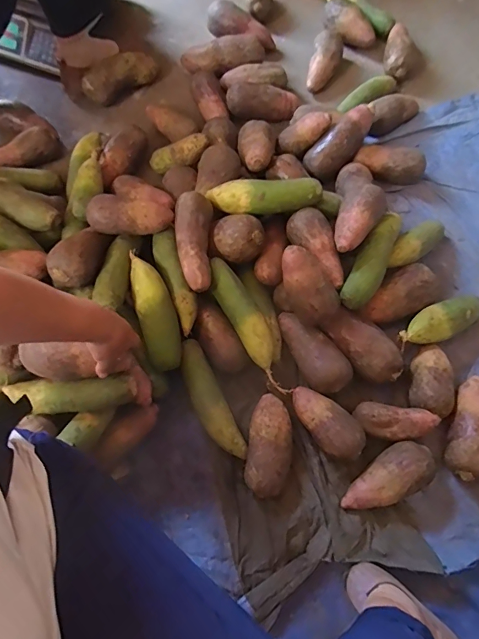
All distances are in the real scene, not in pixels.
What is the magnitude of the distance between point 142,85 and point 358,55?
53.0cm

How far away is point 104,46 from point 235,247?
62.9cm

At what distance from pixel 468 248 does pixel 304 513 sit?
0.596m

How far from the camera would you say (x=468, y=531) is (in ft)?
2.150

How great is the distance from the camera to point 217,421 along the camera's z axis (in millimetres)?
689

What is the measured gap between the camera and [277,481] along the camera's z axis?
64.6cm

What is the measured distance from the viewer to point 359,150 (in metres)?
0.884

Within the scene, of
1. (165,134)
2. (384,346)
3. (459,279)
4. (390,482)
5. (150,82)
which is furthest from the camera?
(150,82)

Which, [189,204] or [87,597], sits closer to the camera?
[87,597]

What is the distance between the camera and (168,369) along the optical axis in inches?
28.31

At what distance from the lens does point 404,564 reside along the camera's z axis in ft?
2.057

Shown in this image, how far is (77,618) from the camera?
308 millimetres

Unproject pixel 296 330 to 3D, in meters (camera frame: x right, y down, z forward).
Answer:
(0.100, 0.020, 0.741)

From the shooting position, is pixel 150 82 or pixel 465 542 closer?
pixel 465 542

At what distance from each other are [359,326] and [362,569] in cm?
37.1

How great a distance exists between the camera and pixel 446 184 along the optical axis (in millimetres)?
904

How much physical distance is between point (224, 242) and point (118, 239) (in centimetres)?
18.9

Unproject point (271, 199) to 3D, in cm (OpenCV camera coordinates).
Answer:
(5.5, -21.0, 73.6)

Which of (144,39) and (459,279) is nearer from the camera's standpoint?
(459,279)

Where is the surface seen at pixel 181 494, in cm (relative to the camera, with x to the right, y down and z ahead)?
(-9.6, 29.2, 70.3)

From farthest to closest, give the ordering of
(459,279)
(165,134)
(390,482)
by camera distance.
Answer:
(165,134)
(459,279)
(390,482)

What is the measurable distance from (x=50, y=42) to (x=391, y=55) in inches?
32.19

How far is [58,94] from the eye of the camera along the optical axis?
1.013m
